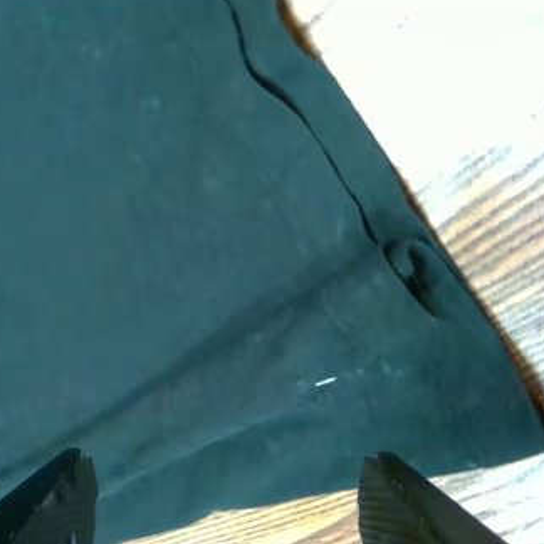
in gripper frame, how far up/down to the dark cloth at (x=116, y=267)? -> 2.3cm down
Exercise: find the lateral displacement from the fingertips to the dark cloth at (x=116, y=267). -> 4.9cm to the left
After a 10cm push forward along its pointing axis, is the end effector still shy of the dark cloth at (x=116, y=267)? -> yep
